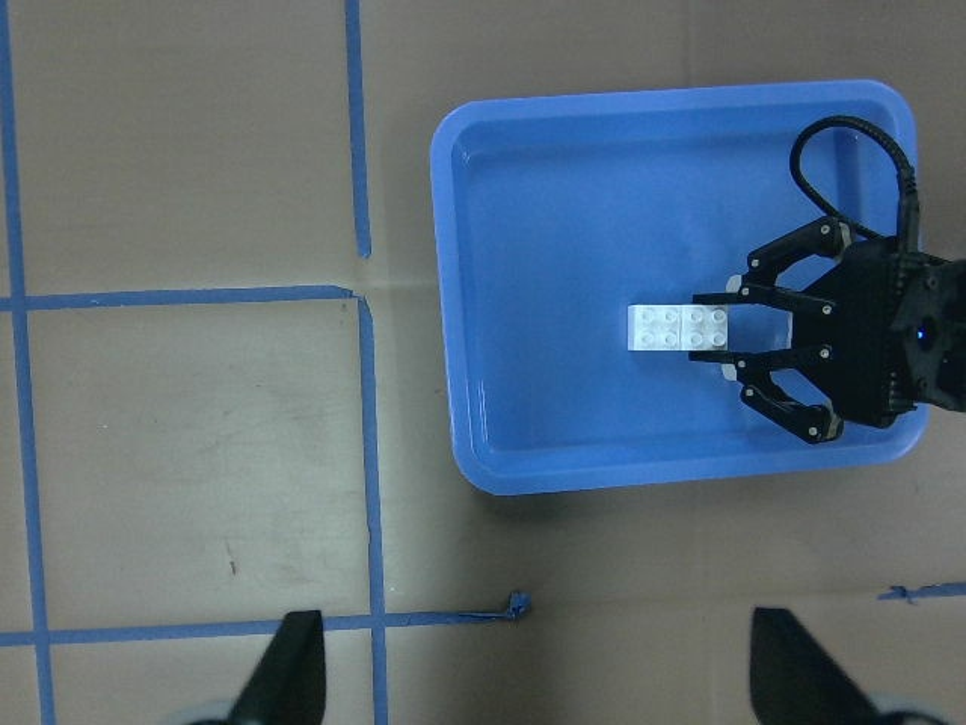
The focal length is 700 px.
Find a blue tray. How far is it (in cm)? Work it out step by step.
Position in the image: (584, 207)
Opposite edges: (669, 91), (692, 477)
Apparent size = √((692 − 669)² + (477 − 91)²) = 387 px
Real size ≈ 26.4 cm
Distance = focal length × real size ÷ apparent size = 700 × 26.4 ÷ 387 = 47.8 cm
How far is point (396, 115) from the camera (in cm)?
49.4
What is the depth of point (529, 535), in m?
0.512
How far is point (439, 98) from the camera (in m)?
0.495
